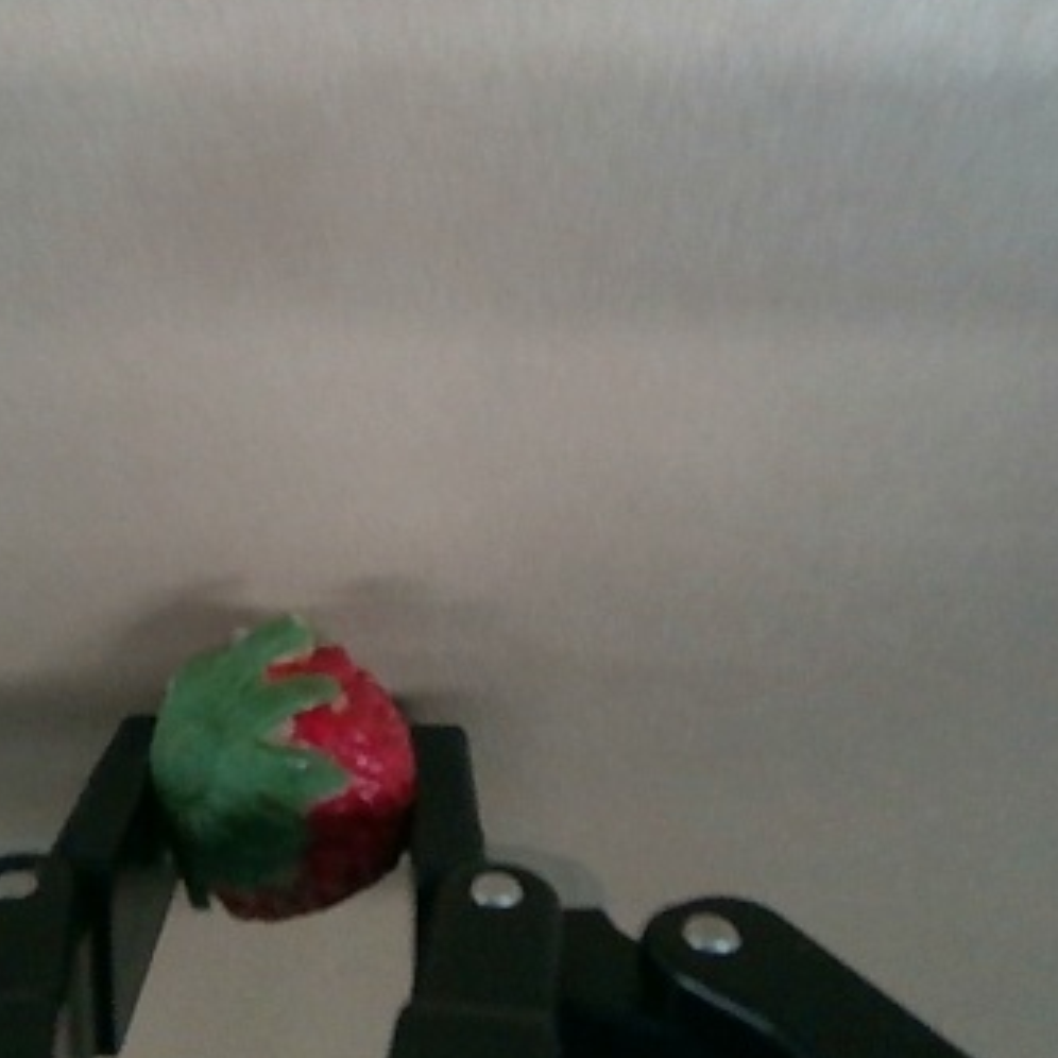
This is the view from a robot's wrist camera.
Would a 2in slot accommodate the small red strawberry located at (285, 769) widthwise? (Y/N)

Y

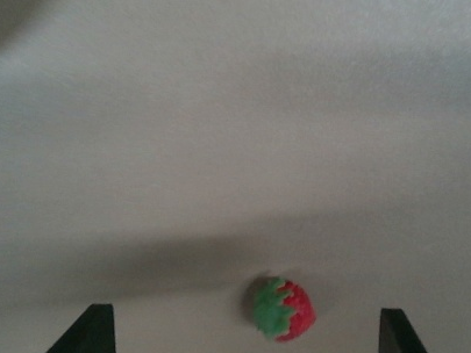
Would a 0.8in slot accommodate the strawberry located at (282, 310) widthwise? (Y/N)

N

